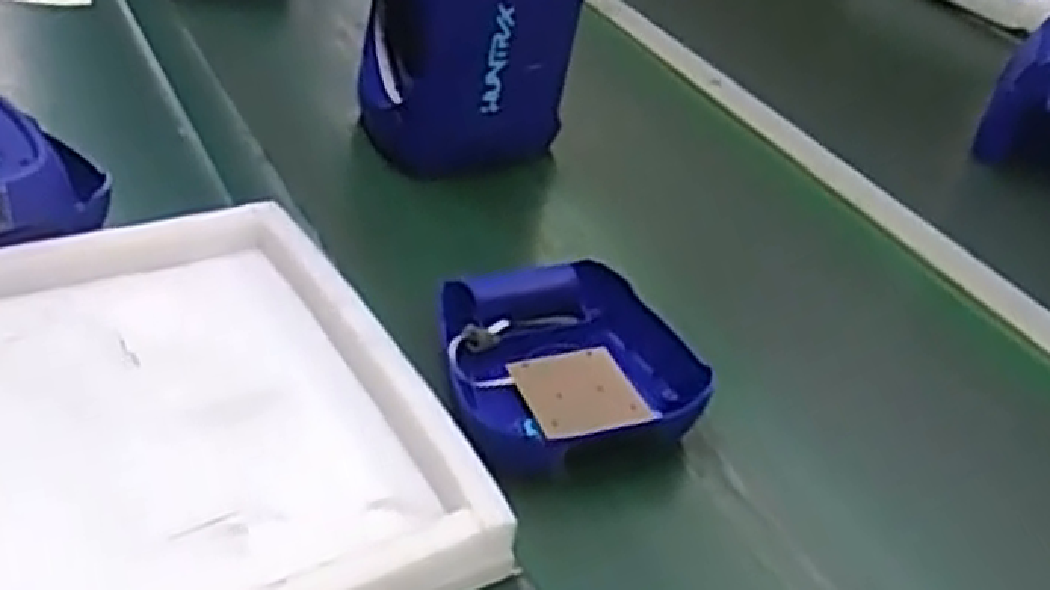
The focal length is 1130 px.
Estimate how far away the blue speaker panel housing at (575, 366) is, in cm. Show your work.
Opposite edges: (446, 370), (713, 372)
Actual span ≈ 18.2 cm
Span in the image = √((713 − 446)² + (372 − 370)²) = 267 px
Depth = focal length × actual span ÷ span in the image = 1130 × 18.2 ÷ 267 = 77.0 cm
